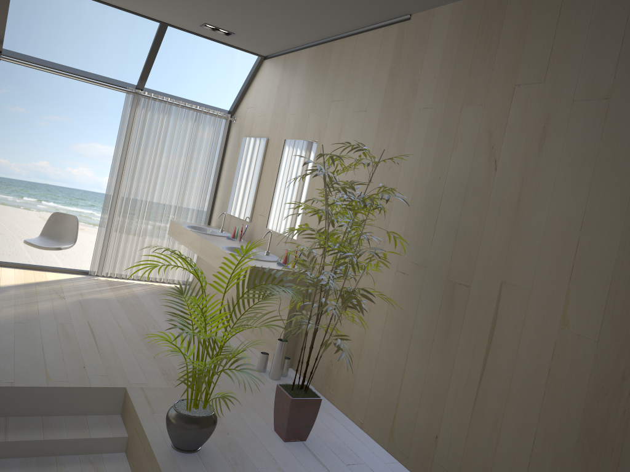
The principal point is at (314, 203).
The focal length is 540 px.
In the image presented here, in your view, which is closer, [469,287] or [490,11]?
[469,287]

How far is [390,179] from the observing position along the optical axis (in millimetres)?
3649

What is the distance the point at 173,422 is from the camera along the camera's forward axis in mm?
2665

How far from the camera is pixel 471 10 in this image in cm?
326

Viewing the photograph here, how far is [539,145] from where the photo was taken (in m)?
2.67

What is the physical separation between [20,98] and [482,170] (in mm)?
14609

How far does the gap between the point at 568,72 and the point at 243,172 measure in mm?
3851

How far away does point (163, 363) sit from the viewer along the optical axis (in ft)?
12.7

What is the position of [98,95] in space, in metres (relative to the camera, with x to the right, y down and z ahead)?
(-6.04, -3.01, 15.21)

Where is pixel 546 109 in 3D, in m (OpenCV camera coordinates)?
(1.13, -0.46, 2.67)

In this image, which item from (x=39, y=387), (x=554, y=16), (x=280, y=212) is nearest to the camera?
(x=554, y=16)

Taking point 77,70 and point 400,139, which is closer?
point 400,139

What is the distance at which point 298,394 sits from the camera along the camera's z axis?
10.1 feet

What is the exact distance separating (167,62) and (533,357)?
15025mm

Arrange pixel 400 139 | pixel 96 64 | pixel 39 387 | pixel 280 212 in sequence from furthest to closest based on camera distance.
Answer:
pixel 96 64, pixel 280 212, pixel 400 139, pixel 39 387

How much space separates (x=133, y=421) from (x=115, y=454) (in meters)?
0.21

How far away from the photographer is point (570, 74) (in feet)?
8.49

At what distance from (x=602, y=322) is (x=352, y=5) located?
2.64 meters

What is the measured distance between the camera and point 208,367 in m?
2.56

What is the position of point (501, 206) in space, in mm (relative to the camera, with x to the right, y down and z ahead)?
(959, 15, 2808)

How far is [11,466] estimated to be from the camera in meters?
2.75

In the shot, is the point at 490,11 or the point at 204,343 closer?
the point at 204,343

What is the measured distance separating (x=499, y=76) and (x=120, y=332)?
3.35 meters
